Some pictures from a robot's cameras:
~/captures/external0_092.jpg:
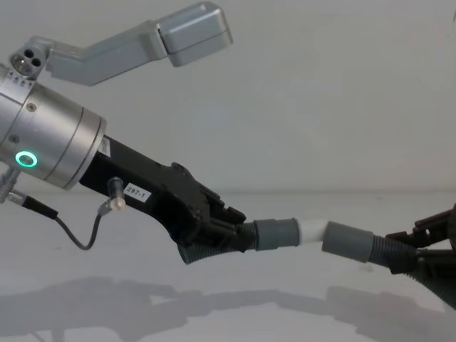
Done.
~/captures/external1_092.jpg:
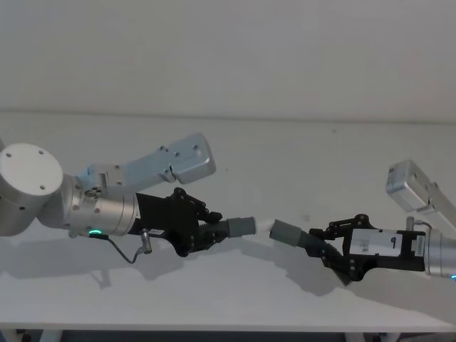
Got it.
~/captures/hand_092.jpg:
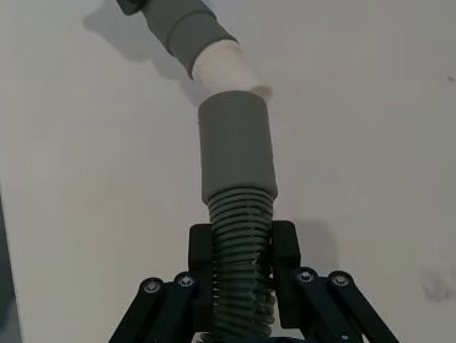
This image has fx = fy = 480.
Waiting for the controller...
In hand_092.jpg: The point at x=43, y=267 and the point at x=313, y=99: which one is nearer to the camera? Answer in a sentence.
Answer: The nearer one is the point at x=43, y=267.
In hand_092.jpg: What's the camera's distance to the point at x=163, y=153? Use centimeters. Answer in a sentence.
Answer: It's roughly 29.8 cm from the lens.
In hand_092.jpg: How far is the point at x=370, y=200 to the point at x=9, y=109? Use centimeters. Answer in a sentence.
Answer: They're about 23.3 cm apart.
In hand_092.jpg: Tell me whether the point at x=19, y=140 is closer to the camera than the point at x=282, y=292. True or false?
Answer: false
